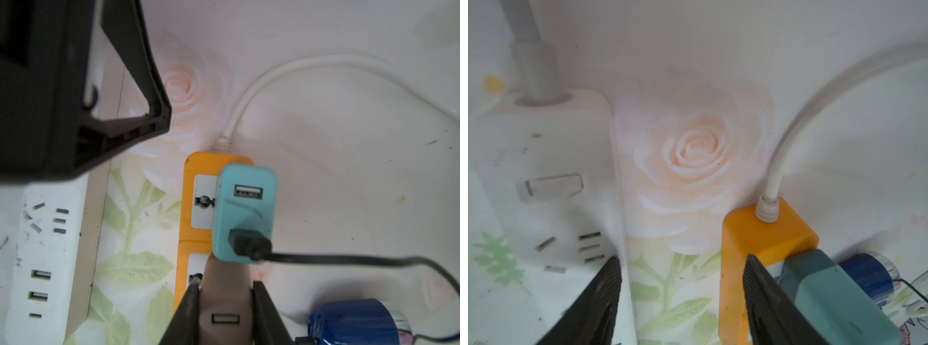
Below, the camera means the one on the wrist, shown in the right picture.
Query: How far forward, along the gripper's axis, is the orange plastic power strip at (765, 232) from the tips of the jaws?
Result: 3.3 centimeters
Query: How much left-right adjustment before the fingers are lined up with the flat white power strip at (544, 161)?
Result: Left by 4.7 centimeters
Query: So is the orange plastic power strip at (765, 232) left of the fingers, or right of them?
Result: Right
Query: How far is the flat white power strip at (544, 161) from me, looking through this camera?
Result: 7.2 centimeters
